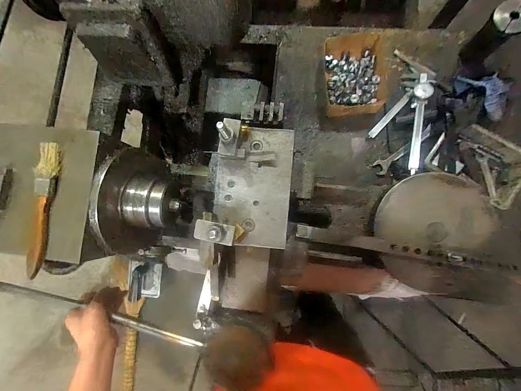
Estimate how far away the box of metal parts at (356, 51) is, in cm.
54.1
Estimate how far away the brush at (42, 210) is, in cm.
27.4
